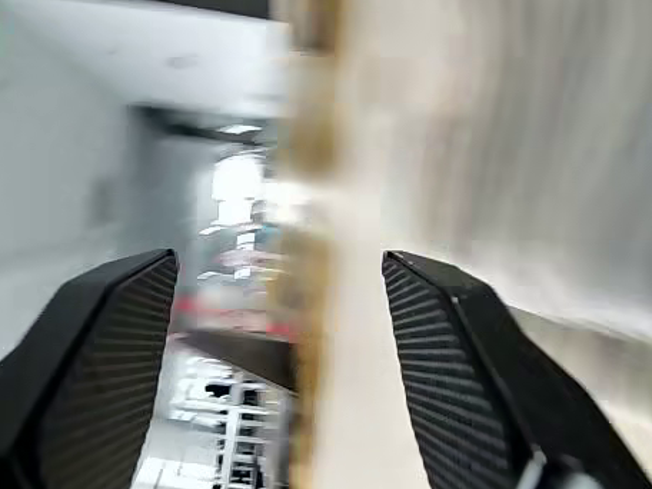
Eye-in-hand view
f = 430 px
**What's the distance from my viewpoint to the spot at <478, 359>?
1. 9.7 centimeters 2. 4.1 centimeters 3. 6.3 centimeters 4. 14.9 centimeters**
3

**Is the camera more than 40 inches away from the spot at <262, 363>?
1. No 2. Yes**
1

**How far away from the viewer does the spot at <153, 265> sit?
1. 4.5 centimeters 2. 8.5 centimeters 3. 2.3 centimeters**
2

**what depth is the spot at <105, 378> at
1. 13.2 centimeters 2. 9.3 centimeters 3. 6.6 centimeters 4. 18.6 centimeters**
3

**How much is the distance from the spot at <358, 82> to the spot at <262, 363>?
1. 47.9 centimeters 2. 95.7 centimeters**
1

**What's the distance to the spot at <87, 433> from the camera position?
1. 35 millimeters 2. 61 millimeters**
2

